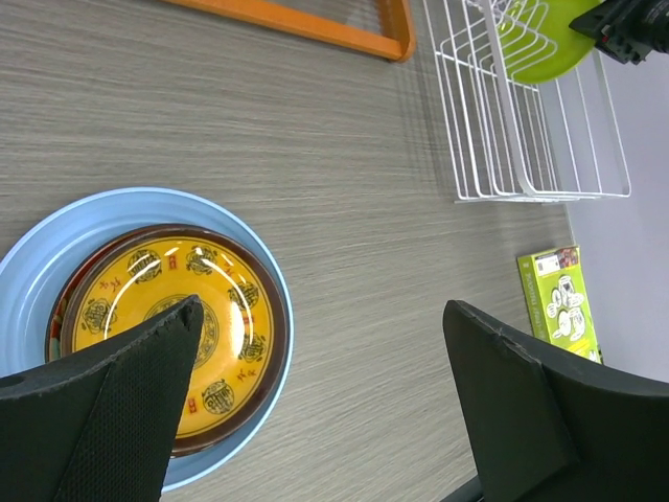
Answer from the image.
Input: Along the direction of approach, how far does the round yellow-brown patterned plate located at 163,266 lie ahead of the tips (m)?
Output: 0.096 m
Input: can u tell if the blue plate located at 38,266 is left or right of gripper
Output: Left
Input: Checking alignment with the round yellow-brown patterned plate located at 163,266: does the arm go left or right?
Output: Left
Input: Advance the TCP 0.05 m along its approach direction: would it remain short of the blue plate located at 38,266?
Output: Yes
